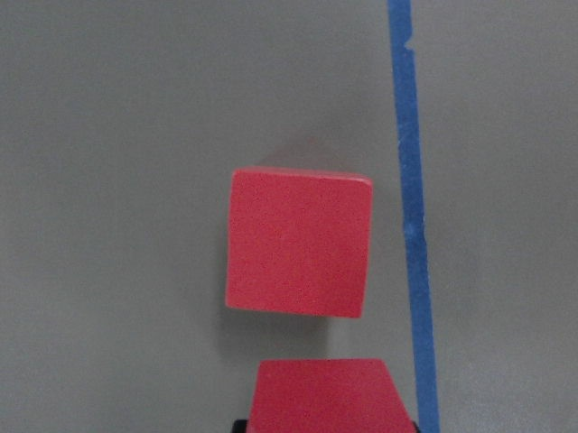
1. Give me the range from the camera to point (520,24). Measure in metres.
0.181
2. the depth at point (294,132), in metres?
0.192
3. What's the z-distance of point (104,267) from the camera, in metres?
0.206
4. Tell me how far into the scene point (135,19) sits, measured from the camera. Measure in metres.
0.188
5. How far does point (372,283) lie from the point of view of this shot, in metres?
0.201
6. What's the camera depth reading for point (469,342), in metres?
0.203
